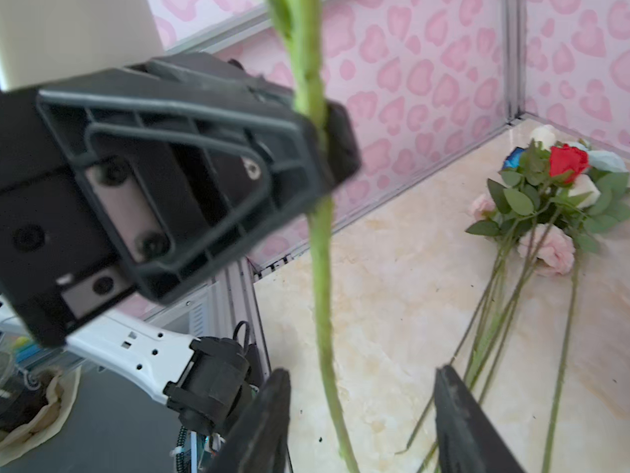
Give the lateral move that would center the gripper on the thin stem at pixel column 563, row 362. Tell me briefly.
25.1 cm to the right, approximately.
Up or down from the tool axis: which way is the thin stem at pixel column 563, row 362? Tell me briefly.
Go down.
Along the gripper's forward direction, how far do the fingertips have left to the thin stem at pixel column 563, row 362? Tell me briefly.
Approx. 21.2 cm.
